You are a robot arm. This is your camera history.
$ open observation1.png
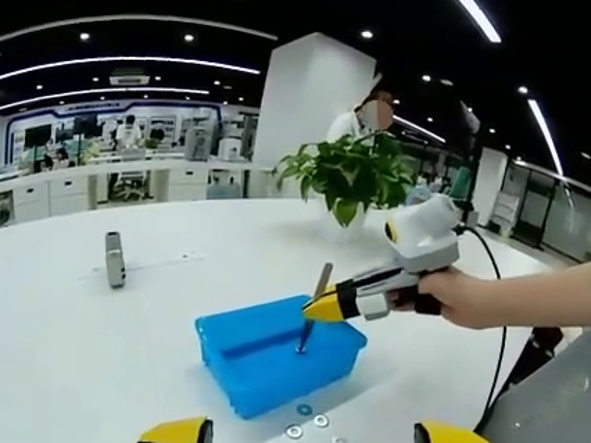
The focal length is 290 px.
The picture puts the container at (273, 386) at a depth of 0.2 m.
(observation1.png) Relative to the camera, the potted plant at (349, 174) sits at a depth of 0.7 m.
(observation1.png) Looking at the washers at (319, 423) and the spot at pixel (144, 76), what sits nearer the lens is the washers at (319, 423).
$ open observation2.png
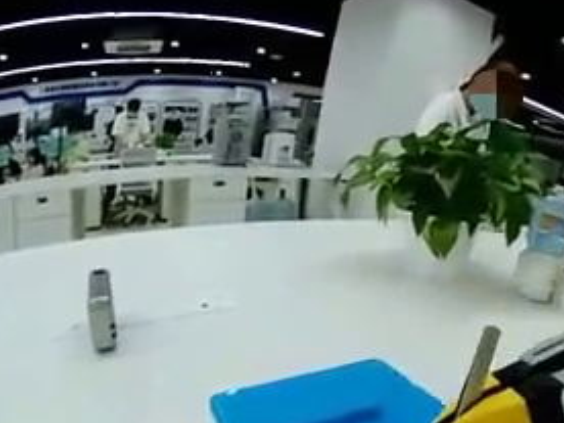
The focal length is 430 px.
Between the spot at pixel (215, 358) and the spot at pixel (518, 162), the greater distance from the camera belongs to the spot at pixel (518, 162).
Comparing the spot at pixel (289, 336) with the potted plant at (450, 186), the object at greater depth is the potted plant at (450, 186).
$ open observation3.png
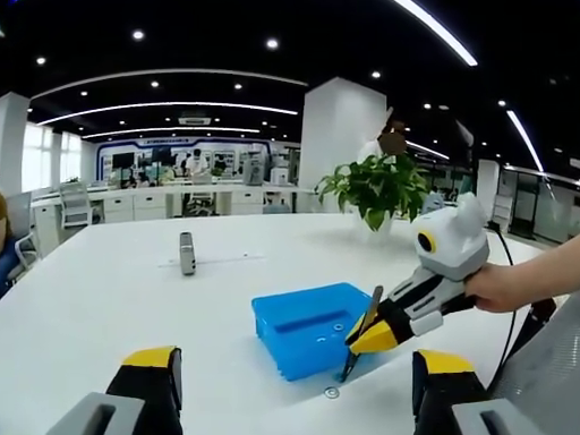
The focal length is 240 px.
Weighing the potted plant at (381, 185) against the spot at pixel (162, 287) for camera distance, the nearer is the spot at pixel (162, 287).
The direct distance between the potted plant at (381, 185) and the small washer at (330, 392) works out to 0.6 m.
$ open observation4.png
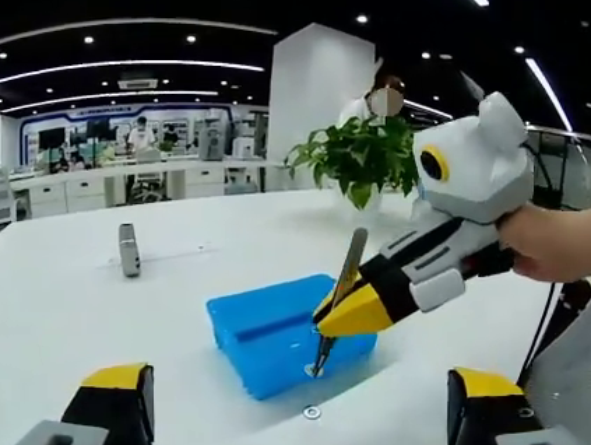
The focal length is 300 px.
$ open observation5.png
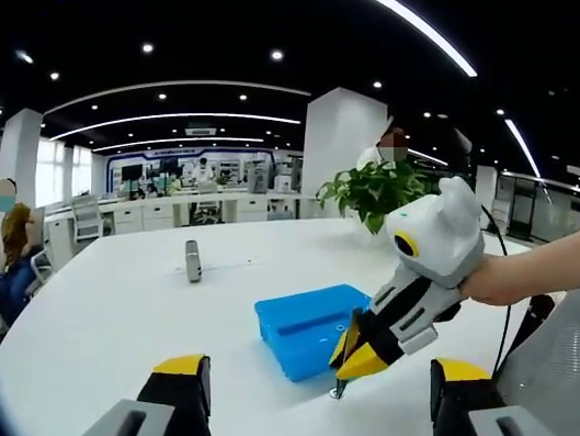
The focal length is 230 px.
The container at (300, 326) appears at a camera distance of 0.3 m.
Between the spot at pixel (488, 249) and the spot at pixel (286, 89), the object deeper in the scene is the spot at pixel (286, 89).
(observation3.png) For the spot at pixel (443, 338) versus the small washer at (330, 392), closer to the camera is the small washer at (330, 392).
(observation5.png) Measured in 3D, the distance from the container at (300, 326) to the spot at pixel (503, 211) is 5.9 m.
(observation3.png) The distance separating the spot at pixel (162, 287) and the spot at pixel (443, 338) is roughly 0.5 m.
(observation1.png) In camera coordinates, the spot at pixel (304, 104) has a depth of 2.9 m.
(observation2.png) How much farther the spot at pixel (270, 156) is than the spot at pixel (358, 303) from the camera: 2.8 m.
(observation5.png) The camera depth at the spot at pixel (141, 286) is 0.4 m.
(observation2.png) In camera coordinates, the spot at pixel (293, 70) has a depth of 5.4 m.
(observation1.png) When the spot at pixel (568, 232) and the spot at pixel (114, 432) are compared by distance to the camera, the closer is the spot at pixel (114, 432).
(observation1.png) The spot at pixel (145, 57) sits 3.8 m from the camera.
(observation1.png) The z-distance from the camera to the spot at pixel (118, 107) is 4.5 m.
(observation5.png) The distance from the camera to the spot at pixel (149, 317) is 0.3 m.
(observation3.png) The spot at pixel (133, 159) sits 4.0 m from the camera.
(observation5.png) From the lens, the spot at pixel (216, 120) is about 4.8 m away.
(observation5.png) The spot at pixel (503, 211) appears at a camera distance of 3.6 m.
